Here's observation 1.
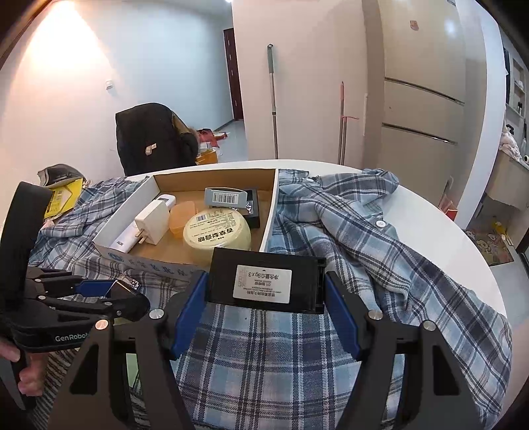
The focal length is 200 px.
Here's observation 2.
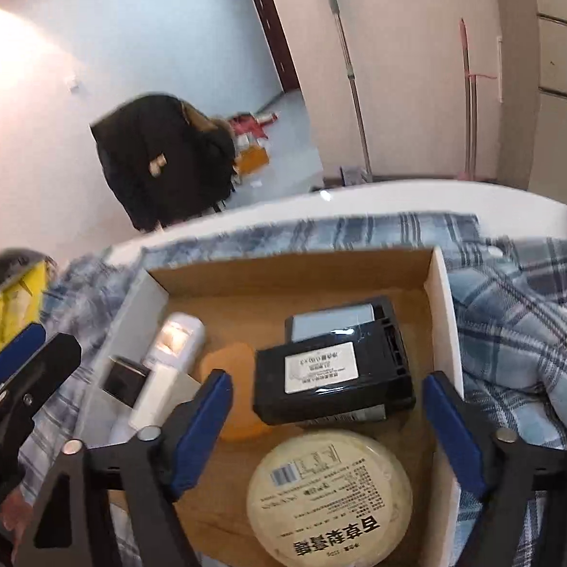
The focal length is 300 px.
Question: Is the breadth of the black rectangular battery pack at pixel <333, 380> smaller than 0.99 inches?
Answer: no

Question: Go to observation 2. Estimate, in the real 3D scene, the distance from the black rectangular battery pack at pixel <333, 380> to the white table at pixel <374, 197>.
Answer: About 8.7 inches.

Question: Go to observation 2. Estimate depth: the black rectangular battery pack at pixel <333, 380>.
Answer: About 4.7 inches.

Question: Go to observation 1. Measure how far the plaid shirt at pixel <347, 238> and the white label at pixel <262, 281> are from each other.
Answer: Approximately 5.5 inches.

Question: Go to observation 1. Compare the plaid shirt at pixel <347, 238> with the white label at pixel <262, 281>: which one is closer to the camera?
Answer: Should be the white label.

